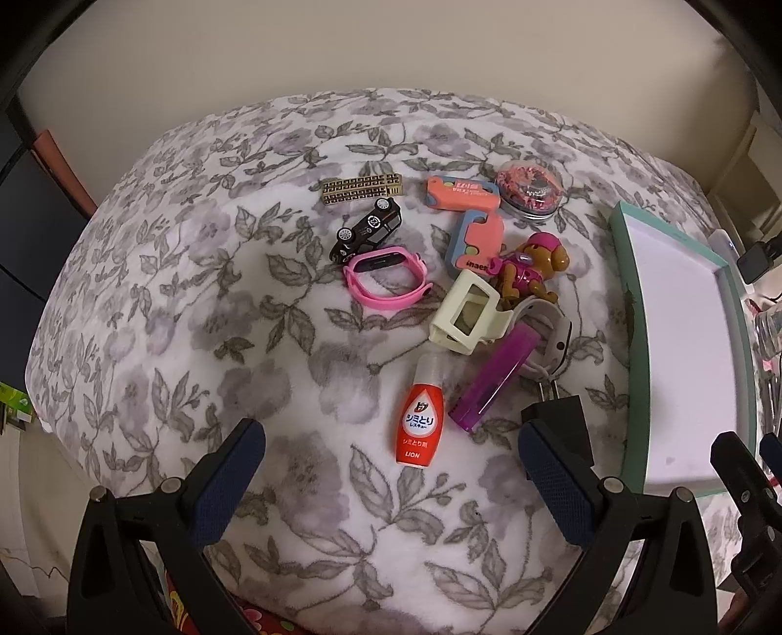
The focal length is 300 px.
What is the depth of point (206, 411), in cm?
20.8
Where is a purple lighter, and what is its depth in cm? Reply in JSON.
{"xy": [519, 342], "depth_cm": 18.5}
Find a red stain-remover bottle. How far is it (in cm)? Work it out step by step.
Location: (419, 431)
Opposite edges: (404, 405), (443, 414)
Size in the image = sqrt((443 - 404)^2 + (414 - 405)^2) = 40 px
Real size: about 2.6 cm
Depth = focal length * real size / size in the image = 300 * 2.6 / 40 = 19.5 cm
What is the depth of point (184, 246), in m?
0.279
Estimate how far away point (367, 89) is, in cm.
40.1
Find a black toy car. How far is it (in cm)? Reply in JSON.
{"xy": [365, 237], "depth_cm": 22.8}
